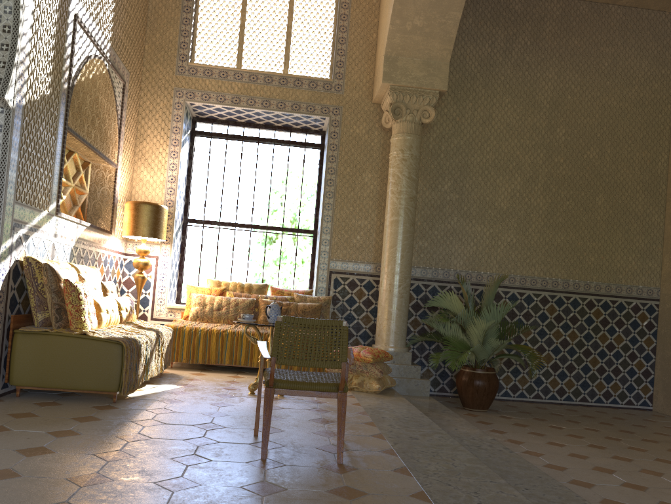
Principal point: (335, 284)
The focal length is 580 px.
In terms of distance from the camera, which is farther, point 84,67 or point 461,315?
point 461,315

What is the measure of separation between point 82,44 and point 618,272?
34.8 feet

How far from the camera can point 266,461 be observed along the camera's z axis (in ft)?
15.8

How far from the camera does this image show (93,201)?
9578mm

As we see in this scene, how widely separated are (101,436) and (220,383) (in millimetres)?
3523

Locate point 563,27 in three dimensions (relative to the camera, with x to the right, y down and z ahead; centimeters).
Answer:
(470, -530, 1198)

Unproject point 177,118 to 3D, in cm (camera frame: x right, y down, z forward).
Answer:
(-304, -320, 1120)

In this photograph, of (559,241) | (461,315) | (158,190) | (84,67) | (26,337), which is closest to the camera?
(26,337)

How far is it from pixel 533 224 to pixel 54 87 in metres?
8.91

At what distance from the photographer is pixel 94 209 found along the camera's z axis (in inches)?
378

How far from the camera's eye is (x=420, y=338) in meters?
10.8

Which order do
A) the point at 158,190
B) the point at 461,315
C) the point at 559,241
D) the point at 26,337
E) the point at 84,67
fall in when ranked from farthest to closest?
the point at 559,241, the point at 158,190, the point at 461,315, the point at 84,67, the point at 26,337

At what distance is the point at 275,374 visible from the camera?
17.4 ft

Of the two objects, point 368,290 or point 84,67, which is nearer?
point 84,67

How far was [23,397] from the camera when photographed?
21.4ft

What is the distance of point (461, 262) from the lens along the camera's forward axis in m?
11.7

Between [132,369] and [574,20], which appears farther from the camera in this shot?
[574,20]

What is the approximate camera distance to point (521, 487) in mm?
5289

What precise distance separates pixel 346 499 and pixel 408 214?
24.0 ft

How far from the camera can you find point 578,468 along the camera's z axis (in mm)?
6837

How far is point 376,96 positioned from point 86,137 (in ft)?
17.8

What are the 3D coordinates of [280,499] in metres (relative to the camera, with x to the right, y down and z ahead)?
(-0.37, 1.45, 3.92)

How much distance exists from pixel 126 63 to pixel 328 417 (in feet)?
23.7
